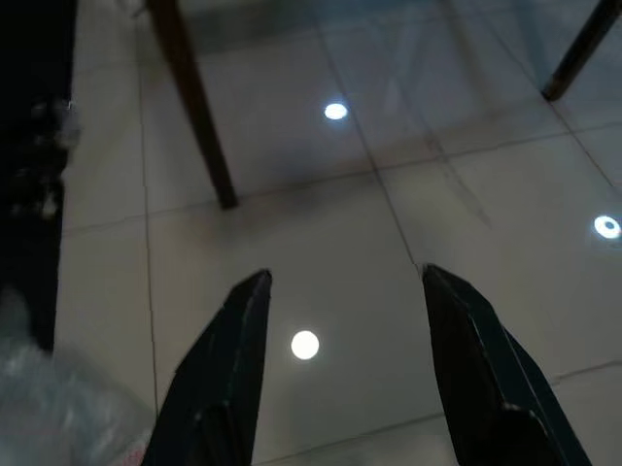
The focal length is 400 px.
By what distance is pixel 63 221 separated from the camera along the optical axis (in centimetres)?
89.3

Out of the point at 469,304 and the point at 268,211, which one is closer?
the point at 469,304

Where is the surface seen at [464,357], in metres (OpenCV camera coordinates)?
(0.031, 0.026, 0.081)

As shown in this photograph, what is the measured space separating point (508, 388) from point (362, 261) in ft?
2.55

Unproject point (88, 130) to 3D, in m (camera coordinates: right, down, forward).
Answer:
(-0.581, -0.264, 1.021)

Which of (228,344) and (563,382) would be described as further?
(563,382)

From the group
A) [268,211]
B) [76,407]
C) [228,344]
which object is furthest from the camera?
[268,211]

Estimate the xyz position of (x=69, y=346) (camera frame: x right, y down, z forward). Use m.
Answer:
(-0.470, 0.218, 0.759)

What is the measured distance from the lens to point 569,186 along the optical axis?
3.054ft

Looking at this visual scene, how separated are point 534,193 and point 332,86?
22.93 inches

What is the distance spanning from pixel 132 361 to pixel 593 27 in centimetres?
123.2

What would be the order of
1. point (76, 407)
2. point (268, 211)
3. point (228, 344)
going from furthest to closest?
point (268, 211) > point (76, 407) > point (228, 344)

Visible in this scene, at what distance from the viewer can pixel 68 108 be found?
0.97 meters

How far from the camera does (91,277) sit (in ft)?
2.72

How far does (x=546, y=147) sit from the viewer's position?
3.253ft

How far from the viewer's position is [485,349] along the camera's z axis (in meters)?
0.07

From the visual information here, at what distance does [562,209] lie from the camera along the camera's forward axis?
0.90 meters

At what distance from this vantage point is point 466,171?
0.95m

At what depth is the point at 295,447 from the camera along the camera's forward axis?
0.68 metres

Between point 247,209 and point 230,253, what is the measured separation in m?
0.11

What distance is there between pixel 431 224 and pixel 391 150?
222mm

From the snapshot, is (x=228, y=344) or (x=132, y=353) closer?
(x=228, y=344)

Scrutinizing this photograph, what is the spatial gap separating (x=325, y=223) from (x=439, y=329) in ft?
2.59
